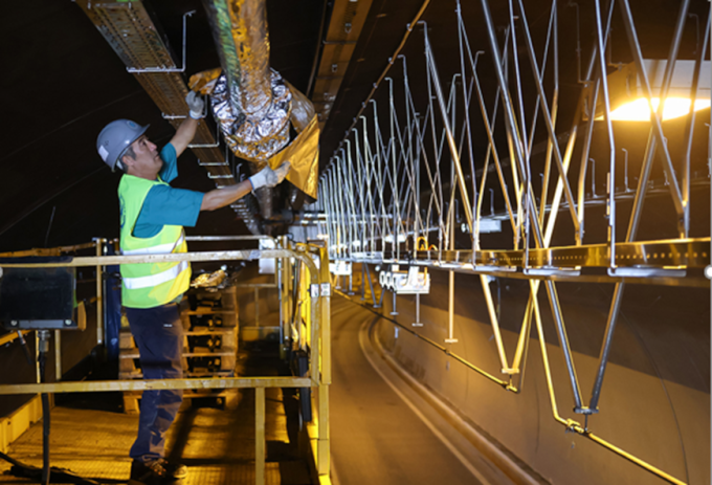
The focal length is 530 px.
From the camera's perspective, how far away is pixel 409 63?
605 cm

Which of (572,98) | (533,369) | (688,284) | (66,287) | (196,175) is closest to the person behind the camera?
(688,284)

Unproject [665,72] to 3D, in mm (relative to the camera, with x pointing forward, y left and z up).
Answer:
(2643, -1530, 839)

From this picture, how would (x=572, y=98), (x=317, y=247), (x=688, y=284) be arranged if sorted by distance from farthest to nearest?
(x=572, y=98)
(x=317, y=247)
(x=688, y=284)

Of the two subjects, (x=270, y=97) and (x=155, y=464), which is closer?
(x=155, y=464)

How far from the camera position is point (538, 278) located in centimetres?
318

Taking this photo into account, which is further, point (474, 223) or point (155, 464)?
point (474, 223)

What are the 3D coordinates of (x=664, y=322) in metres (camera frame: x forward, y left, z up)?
(5.00, -2.89, -0.74)

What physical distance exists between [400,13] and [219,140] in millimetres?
3483

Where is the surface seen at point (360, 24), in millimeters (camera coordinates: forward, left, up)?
(4172, -37, 1701)

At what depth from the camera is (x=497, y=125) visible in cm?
740

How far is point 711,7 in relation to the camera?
2.19m

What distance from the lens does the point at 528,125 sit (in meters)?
6.58

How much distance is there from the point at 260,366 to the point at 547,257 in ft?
15.9

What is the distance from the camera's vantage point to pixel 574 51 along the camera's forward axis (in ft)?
16.6

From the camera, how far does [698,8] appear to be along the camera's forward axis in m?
3.87

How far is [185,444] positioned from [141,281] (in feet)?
5.40

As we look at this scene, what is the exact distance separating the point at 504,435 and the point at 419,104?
524 cm

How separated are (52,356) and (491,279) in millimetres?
6959

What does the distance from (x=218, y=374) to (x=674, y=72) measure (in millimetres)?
4591

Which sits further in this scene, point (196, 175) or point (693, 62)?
point (196, 175)

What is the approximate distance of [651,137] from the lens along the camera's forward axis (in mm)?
2740

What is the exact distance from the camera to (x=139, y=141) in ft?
10.6
